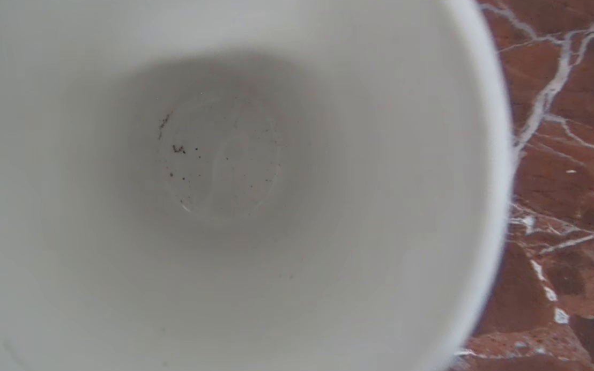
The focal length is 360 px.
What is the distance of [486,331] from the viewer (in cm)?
19.9

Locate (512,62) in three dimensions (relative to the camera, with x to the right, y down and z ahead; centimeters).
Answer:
(10.3, -5.9, 20.7)

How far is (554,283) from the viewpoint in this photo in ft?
0.665

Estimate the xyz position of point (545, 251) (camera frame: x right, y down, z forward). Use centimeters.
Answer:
(11.1, 2.7, 20.3)

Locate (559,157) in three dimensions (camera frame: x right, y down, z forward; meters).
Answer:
(0.120, -0.014, 0.206)

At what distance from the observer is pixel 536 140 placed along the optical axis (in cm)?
20.6

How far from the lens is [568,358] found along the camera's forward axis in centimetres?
20.1

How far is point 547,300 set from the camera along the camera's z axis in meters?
0.202

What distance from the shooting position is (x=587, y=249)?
20.4 cm

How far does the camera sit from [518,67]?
0.680 ft

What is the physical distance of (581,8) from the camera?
210mm

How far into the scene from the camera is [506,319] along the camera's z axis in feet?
0.657
